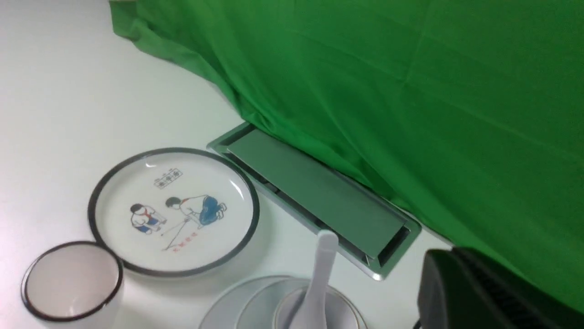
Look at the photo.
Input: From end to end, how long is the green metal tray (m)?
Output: 0.296 m
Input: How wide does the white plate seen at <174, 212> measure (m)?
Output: 0.186 m
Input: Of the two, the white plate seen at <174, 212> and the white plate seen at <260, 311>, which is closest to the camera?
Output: The white plate seen at <260, 311>
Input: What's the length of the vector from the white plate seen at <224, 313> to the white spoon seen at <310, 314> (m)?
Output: 0.096 m
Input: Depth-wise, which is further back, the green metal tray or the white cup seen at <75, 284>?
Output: The green metal tray
